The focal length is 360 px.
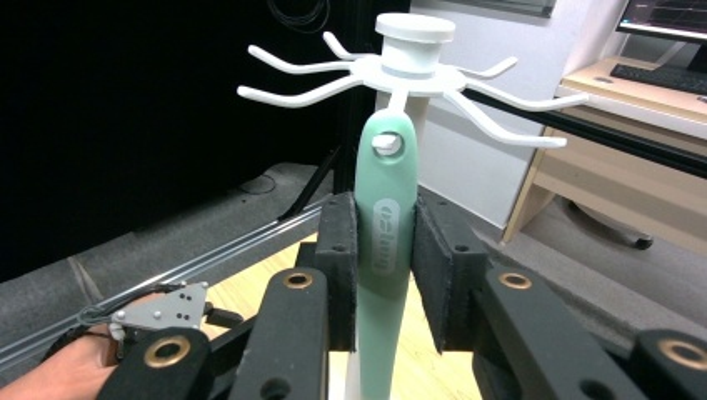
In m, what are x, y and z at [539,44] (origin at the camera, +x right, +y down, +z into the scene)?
(0.635, -0.532, 1.218)

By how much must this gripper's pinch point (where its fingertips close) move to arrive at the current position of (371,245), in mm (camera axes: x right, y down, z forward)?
(-3, 6, 0)

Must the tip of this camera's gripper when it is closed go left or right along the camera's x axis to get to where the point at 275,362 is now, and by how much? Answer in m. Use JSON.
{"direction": "left", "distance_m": 0.020}

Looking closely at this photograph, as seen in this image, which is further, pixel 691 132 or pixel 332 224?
pixel 691 132

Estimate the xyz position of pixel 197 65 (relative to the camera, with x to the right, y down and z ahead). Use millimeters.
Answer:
(-531, -465, 1238)

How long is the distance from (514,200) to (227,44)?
1270 millimetres

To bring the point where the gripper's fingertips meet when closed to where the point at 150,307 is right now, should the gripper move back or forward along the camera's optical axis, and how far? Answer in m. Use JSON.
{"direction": "forward", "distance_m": 0.209}

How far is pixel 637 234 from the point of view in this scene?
1598 mm

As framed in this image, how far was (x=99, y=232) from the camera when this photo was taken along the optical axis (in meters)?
1.271

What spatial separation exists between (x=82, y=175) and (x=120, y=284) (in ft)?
1.361

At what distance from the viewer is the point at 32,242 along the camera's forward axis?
112.6cm

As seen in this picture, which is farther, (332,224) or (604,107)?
(604,107)

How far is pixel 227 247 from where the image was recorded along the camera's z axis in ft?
4.808

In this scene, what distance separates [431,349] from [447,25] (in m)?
0.469

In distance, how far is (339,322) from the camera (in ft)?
0.266

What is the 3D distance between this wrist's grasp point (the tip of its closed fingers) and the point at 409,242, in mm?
10

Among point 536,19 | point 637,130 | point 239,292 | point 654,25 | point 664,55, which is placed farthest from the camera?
point 664,55

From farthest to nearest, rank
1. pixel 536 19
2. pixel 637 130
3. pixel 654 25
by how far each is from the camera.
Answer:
pixel 654 25, pixel 536 19, pixel 637 130

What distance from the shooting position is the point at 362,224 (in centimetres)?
10.9

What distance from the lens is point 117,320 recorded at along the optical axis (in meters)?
0.304

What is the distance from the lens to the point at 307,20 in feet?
4.479

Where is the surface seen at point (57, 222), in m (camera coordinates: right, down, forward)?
(-0.947, 0.069, 1.154)

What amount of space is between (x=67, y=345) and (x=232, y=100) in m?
1.221

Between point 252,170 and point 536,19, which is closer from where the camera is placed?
point 536,19

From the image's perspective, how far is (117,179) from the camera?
1.226 meters

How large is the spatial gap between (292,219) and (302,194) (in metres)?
0.121

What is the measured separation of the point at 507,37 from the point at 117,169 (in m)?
1.427
